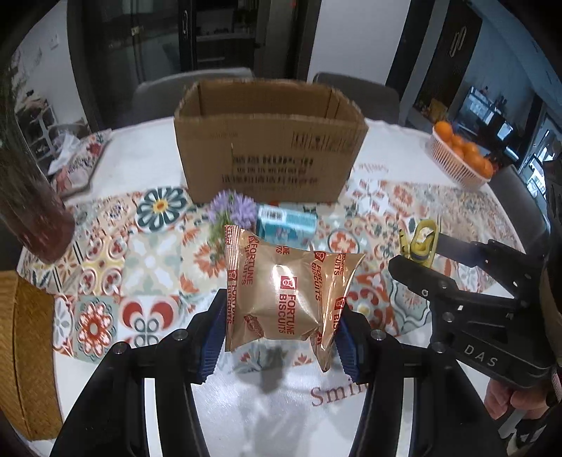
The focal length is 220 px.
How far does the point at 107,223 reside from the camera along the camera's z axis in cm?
28.3

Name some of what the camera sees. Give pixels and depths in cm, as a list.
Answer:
- cardboard box (270, 154): 24.9 cm
- gold biscuit packet (286, 295): 8.8 cm

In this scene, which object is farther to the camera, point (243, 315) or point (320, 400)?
point (320, 400)

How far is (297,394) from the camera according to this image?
197 millimetres

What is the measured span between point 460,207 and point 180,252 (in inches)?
24.70

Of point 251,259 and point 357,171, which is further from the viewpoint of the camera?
point 357,171

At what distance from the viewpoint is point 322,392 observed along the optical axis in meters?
0.199

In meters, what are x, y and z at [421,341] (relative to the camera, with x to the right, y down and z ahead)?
(0.205, 0.147, 0.235)

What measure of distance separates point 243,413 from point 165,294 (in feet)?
0.569

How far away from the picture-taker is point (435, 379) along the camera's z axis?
0.045 m

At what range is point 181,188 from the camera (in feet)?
1.103

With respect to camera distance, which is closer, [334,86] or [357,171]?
[357,171]

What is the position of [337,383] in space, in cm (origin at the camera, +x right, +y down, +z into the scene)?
(6.9, 16.9, 20.6)

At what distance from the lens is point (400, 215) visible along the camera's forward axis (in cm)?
35.8

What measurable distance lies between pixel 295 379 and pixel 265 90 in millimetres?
412

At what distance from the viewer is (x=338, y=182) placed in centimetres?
30.2

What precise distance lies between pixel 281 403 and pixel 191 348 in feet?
0.622

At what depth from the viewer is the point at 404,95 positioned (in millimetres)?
2049
